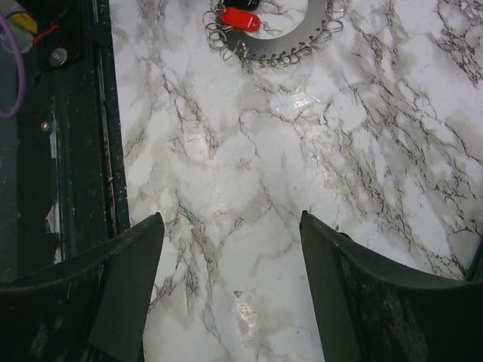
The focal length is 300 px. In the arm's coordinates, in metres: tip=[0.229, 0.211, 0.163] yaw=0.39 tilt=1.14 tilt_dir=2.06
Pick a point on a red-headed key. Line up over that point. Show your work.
Red-headed key: at (235, 18)
Going straight down, the gripper lands at: (270, 240)
Offset right in the picture ≈ -0.031 m
Offset up in the picture ≈ 0.258 m
Picture right, in the arm's axes = (cos(yaw), sin(yaw)) = (cos(0.39), sin(0.39)) = (0.925, 0.380)
Picture up, in the arm's axes = (-sin(yaw), cos(yaw)) = (-0.380, 0.925)
Move = offset right × picture right + offset up × picture up = -0.031 × (0.925, 0.380) + 0.258 × (-0.380, 0.925) = (-0.127, 0.227) m
Goal = tip + move = (0.229, 0.211) + (-0.127, 0.227) = (0.102, 0.438) m
Length of the move = √((-0.127)² + 0.227²) = 0.260 m
Lined up already (within 0.02 m)? 0.260 ≥ 0.02, so no
